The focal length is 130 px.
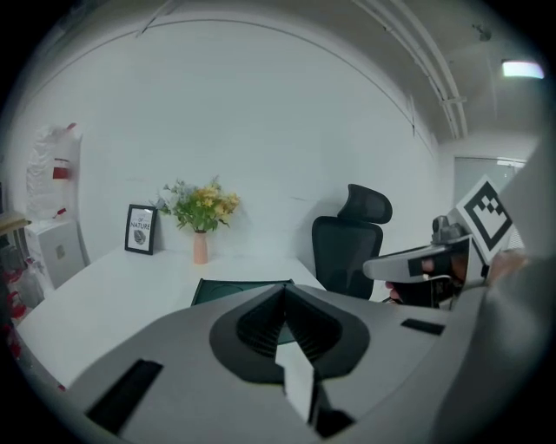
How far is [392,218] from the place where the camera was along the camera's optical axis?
93.5 centimetres

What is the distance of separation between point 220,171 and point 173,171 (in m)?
0.202

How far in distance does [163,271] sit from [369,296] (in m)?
1.089

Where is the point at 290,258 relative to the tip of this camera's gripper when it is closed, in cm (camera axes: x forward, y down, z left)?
(55.4, 14.6, -4.5)

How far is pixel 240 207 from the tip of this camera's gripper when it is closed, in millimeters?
492

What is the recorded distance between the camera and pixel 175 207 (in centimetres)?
34.2

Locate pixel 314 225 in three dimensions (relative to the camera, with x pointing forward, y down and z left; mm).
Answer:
(612, 25, -161)

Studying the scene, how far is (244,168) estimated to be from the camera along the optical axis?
523 mm

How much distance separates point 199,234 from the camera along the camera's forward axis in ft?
1.444

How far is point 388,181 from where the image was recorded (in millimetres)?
833

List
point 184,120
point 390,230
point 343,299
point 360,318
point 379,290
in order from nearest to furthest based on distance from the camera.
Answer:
1. point 360,318
2. point 343,299
3. point 184,120
4. point 390,230
5. point 379,290

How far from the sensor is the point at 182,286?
1.072ft

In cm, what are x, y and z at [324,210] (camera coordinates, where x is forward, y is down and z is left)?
(68.9, -5.7, -24.0)

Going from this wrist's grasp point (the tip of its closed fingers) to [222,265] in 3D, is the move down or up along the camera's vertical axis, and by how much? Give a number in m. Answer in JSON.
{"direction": "down", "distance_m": 0.130}

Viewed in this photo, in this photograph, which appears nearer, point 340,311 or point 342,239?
point 340,311

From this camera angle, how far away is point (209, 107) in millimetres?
415

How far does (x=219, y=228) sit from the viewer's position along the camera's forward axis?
21.36 inches

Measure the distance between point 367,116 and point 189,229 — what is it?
1259mm

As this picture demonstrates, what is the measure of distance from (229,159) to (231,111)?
8.67 inches

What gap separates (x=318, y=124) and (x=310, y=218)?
499 mm

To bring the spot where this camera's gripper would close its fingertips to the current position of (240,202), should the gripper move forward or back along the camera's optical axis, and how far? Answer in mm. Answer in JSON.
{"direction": "forward", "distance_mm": 439}

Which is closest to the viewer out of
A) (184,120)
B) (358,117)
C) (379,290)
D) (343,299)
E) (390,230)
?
(343,299)

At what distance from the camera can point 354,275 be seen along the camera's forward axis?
2.210ft

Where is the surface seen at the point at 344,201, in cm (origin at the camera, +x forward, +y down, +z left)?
(72.2, -11.3, -37.8)

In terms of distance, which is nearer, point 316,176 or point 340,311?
point 340,311

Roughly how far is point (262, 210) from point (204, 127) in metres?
0.442

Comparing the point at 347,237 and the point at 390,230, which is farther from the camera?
the point at 390,230
